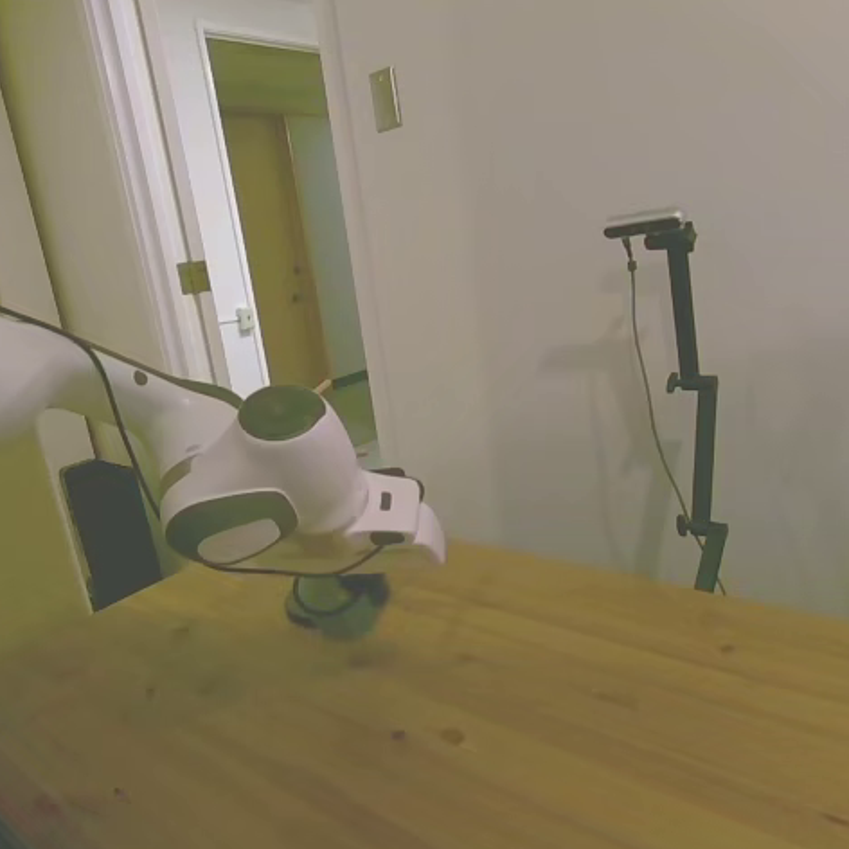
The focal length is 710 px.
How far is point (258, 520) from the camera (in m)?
0.585
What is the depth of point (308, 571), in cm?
75.5
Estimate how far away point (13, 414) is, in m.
0.460
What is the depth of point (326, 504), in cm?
62.2
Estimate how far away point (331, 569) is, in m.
0.750
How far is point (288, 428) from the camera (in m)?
0.568
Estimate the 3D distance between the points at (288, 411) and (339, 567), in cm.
23.1
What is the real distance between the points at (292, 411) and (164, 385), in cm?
13.7
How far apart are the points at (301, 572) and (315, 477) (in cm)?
20.3
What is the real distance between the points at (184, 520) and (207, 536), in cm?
2.3
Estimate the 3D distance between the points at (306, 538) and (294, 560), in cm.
8.8
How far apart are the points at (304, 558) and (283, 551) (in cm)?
2.5
